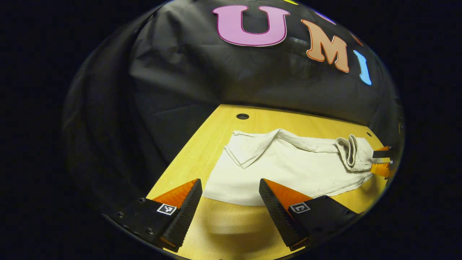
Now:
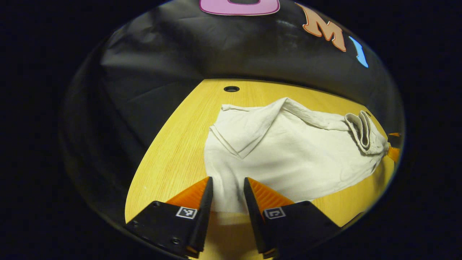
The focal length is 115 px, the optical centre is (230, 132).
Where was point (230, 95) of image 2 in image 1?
[241, 122]
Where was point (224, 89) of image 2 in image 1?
[237, 115]
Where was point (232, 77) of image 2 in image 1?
[244, 105]
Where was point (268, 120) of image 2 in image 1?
[264, 144]
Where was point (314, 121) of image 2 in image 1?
[303, 145]
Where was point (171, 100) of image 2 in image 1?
[191, 119]
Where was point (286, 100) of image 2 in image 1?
[279, 130]
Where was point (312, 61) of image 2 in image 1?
[313, 90]
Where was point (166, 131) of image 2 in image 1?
[191, 145]
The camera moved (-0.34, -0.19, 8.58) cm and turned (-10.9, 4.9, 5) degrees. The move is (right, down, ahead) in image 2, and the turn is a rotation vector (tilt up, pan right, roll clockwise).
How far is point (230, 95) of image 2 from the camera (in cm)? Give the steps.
In image 1: (241, 122)
Lens distortion: too large to triangulate
Depth ≈ 32.0 cm
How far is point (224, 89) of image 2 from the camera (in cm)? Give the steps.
In image 1: (237, 115)
Lens distortion: too large to triangulate
Depth ≈ 36.0 cm
